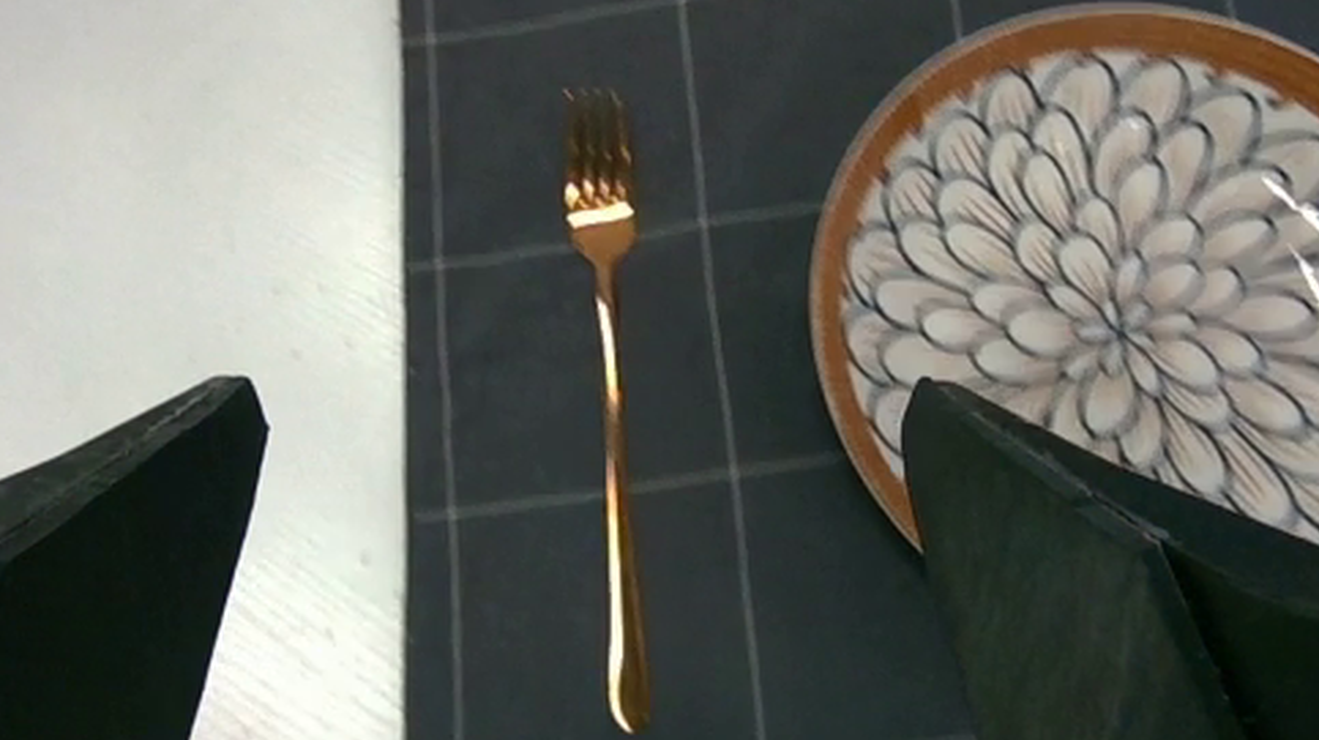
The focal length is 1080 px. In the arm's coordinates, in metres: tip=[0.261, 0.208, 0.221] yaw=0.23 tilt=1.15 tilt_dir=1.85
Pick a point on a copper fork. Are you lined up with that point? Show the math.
Copper fork: at (610, 421)
Spot straight below the gripper: (652, 499)
Error right in the picture ≈ -0.013 m
Error up in the picture ≈ 0.026 m
Picture right, in the arm's axes = (cos(yaw), sin(yaw)) = (cos(0.23), sin(0.23)) = (0.974, 0.228)
Picture up, in the arm's axes = (-sin(yaw), cos(yaw)) = (-0.228, 0.974)
Move = error right · picture right + error up · picture up = -0.013 · (0.974, 0.228) + 0.026 · (-0.228, 0.974) = (-0.019, 0.022) m
Goal = tip + move = (0.261, 0.208) + (-0.019, 0.022) = (0.242, 0.230) m
Distance to move = √((-0.019)² + 0.022²) = 0.029 m
Lined up (within 0.02 m)? 0.029 ≥ 0.02, so no
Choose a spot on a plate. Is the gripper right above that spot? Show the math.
Plate: at (1131, 285)
Spot straight below the gripper: (652, 499)
Error right in the picture ≈ 0.160 m
Error up in the picture ≈ 0.067 m
Picture right, in the arm's axes = (cos(yaw), sin(yaw)) = (cos(0.23), sin(0.23)) = (0.974, 0.228)
Picture up, in the arm's axes = (-sin(yaw), cos(yaw)) = (-0.228, 0.974)
Move = error right · picture right + error up · picture up = 0.160 · (0.974, 0.228) + 0.067 · (-0.228, 0.974) = (0.141, 0.102) m
Goal = tip + move = (0.261, 0.208) + (0.141, 0.102) = (0.402, 0.310) m
Distance to move = √(0.141² + 0.102²) = 0.174 m
Lined up (within 0.02 m)? 0.174 ≥ 0.02, so no
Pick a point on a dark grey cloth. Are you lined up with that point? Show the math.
Dark grey cloth: at (804, 9)
Spot straight below the gripper: (652, 499)
Error right in the picture ≈ 0.059 m
Error up in the picture ≈ 0.175 m
Picture right, in the arm's axes = (cos(yaw), sin(yaw)) = (cos(0.23), sin(0.23)) = (0.974, 0.228)
Picture up, in the arm's axes = (-sin(yaw), cos(yaw)) = (-0.228, 0.974)
Move = error right · picture right + error up · picture up = 0.059 · (0.974, 0.228) + 0.175 · (-0.228, 0.974) = (0.018, 0.184) m
Goal = tip + move = (0.261, 0.208) + (0.018, 0.184) = (0.279, 0.392) m
Distance to move = √(0.018² + 0.184²) = 0.185 m
Lined up (within 0.02 m)? 0.185 ≥ 0.02, so no
